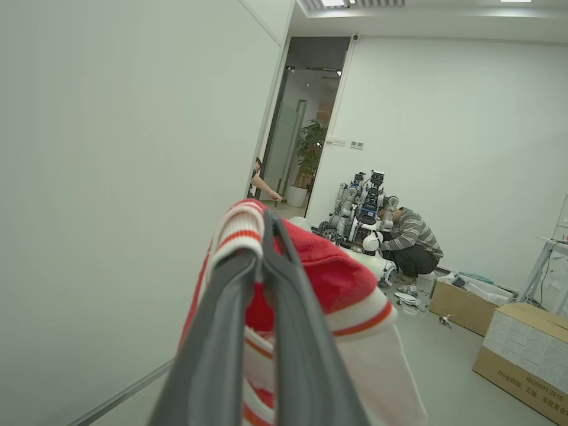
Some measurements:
Prompt: Has pixel [497, 190] got more than 20 ft of space between it and the camera?
[a] Yes [b] No
Response: b

Prompt: What is the depth value of pixel [482, 352]?
[a] 11.1 ft [b] 5.5 ft [c] 22.5 ft
Response: b

Prompt: How much extra depth does pixel [287, 148] have over pixel [549, 152]?
[a] 7.6 ft [b] 4.9 ft
Response: b

Prompt: Where along the depth axis is pixel [82, 319], counting from the camera?
[a] 3.0 ft [b] 1.9 ft
Response: b

Prompt: Who is nearer to the camera, pixel [395, 92] or pixel [74, 163]?
[a] pixel [395, 92] [b] pixel [74, 163]
Response: b

Prompt: Give an estimate of the distance between pixel [74, 163] and pixel [497, 190].
[a] 5.9 ft [b] 26.5 ft [c] 12.5 ft [d] 2.8 ft
Response: c

Prompt: Tell me the distance between pixel [287, 148] and pixel [82, 319].
[a] 7.0 ft [b] 13.7 ft
Response: b

